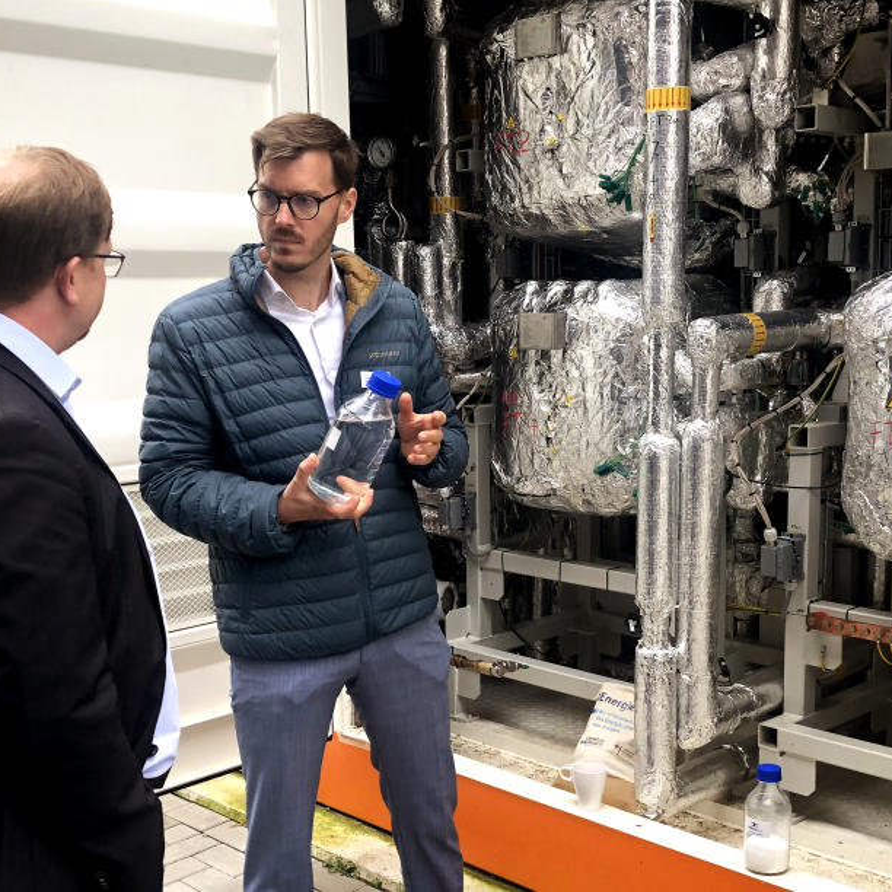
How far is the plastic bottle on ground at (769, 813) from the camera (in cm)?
220.3
